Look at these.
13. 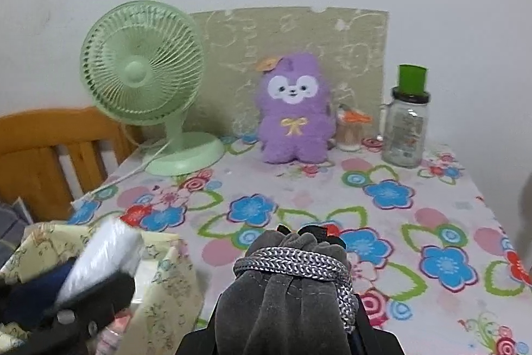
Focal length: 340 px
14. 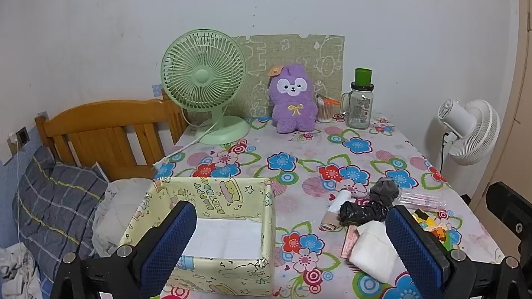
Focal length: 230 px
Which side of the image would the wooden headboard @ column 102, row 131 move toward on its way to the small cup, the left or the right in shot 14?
right
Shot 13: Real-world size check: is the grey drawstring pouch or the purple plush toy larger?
purple plush toy
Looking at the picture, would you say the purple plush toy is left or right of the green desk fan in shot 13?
right
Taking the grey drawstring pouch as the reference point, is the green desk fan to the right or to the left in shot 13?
left
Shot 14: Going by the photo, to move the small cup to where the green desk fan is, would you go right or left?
left
